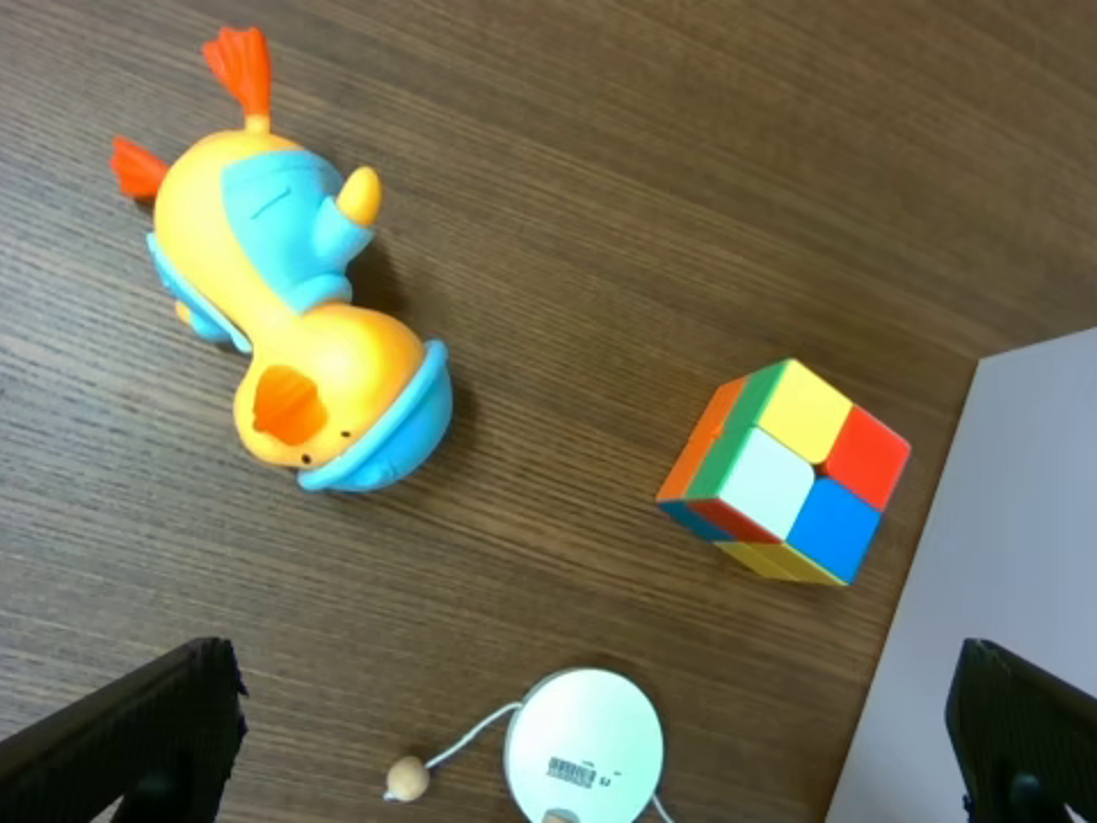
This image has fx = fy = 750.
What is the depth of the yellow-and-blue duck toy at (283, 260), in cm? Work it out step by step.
True size ~ 10.0 cm
Opposite edges: (227, 131), (382, 485)
Apparent size = sqrt((382 - 227)**2 + (485 - 131)**2) = 386 px
Depth = focal length * true size / apparent size = 750 * 10.0 / 386 = 19.4 cm
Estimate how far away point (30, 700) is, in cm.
19.7
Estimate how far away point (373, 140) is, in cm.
24.8
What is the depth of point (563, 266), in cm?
26.0
